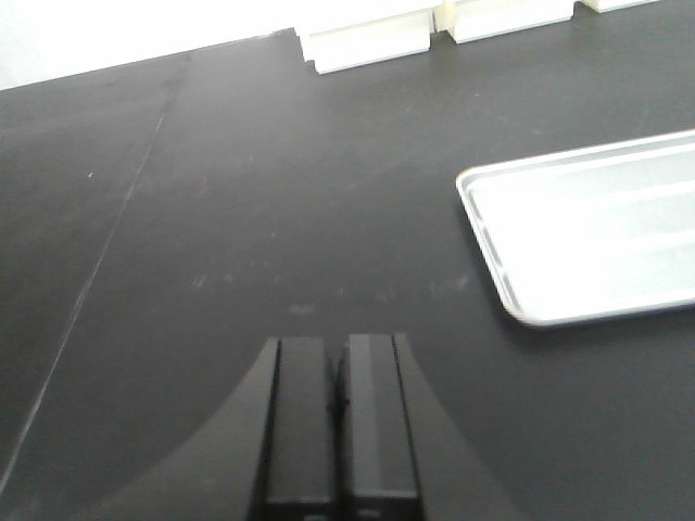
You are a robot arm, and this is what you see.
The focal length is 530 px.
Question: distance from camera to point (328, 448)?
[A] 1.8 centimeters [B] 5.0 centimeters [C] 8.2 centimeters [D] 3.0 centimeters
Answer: C

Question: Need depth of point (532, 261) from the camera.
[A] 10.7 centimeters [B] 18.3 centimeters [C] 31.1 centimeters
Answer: C

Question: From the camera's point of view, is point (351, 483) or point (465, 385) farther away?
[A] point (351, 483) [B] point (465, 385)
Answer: B

